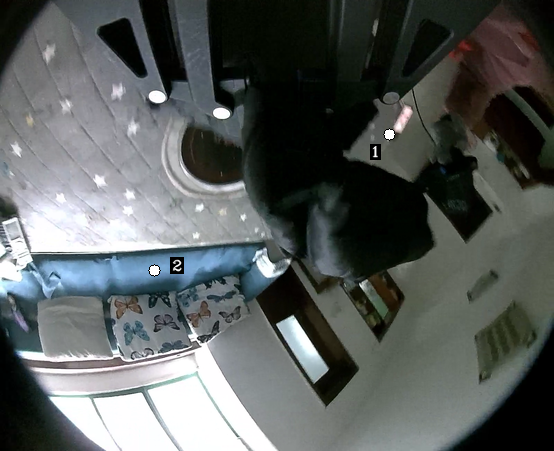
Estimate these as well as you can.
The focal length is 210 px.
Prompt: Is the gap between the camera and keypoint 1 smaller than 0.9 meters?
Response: yes

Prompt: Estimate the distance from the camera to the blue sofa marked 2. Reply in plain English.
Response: 1.04 meters, roughly.

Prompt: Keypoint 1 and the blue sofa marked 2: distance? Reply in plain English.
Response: I get 1.29 meters.

